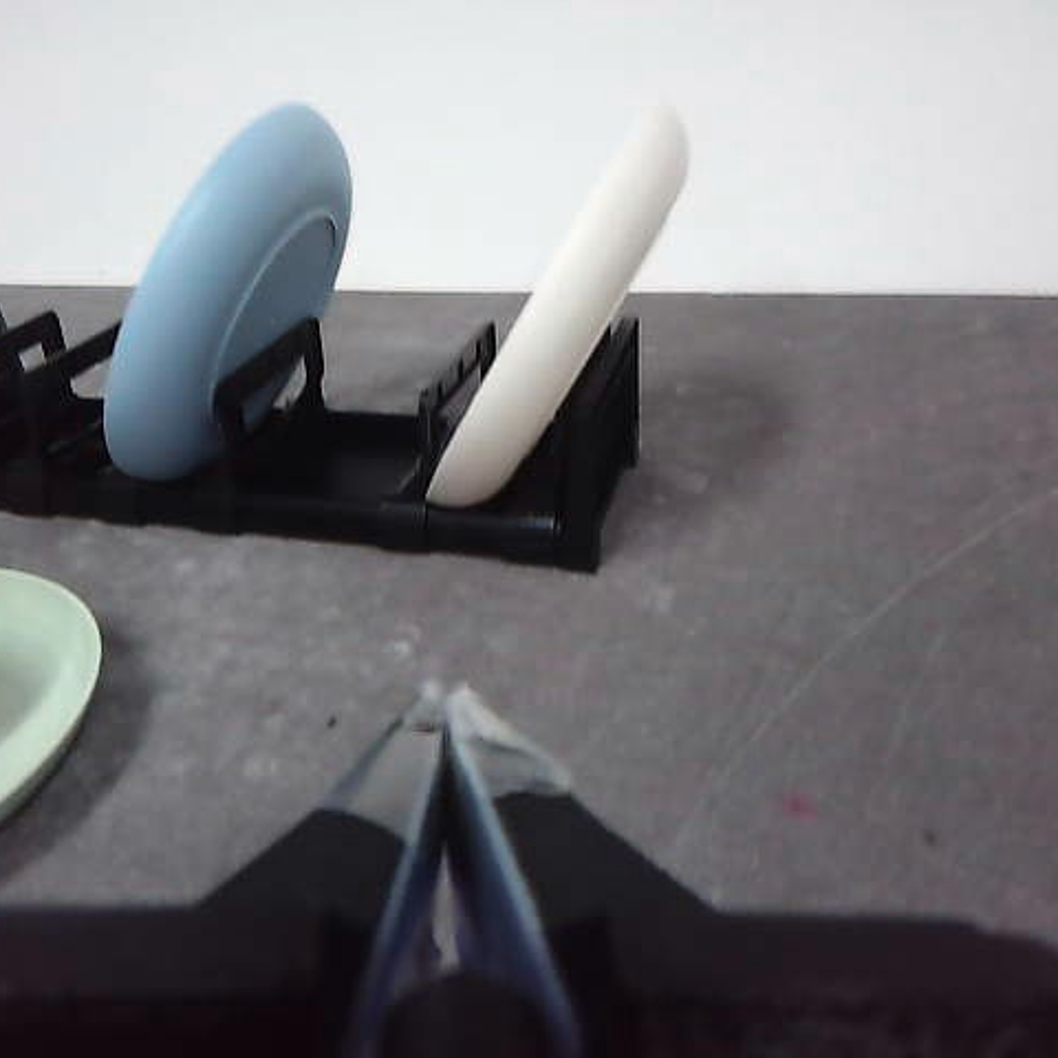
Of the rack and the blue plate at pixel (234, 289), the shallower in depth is the blue plate.
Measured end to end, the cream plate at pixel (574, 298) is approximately 0.17 meters.
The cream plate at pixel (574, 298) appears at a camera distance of 0.35 meters.
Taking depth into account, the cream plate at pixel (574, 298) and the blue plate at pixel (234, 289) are 0.15 meters apart.
